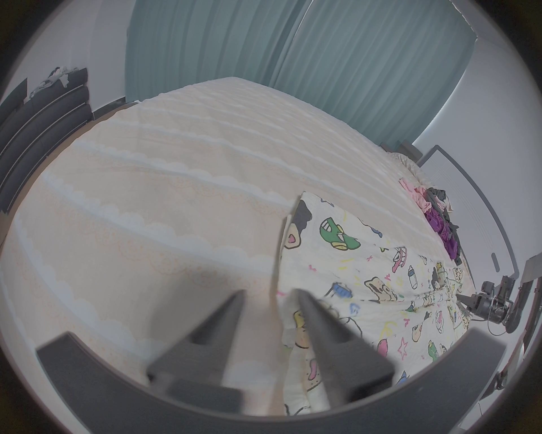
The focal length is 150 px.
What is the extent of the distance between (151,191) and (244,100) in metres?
0.44

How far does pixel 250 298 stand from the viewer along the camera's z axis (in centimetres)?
9.4

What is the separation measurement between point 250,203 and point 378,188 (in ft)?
1.16

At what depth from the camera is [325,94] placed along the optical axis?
1037 mm

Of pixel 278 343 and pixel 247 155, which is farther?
pixel 247 155

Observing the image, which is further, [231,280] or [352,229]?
[352,229]

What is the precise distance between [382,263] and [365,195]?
0.17 metres

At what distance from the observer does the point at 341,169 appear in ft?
0.94

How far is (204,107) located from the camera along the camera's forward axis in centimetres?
26.3

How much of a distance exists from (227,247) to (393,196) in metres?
0.47

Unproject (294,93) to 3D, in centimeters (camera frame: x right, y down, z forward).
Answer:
(21.6, -110.9, 106.3)

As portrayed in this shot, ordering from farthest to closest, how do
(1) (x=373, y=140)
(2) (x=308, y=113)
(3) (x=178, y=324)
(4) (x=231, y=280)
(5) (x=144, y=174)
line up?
(1) (x=373, y=140) → (2) (x=308, y=113) → (5) (x=144, y=174) → (4) (x=231, y=280) → (3) (x=178, y=324)

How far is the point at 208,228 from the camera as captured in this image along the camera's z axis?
11.4 centimetres

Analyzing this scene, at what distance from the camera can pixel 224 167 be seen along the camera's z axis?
16.3cm

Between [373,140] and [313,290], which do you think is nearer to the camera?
[313,290]

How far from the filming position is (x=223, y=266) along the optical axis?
0.330 ft

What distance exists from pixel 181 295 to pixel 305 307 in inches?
3.05

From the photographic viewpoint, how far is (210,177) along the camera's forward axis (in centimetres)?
14.7

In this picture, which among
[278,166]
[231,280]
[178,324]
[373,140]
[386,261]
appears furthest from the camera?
[373,140]

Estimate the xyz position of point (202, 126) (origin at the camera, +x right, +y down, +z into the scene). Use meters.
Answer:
(-0.114, -0.151, 0.207)

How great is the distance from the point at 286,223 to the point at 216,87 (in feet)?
2.04

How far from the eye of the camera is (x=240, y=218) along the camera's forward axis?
130 mm

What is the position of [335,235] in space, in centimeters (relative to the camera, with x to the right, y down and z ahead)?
(6.9, 1.9, 14.7)
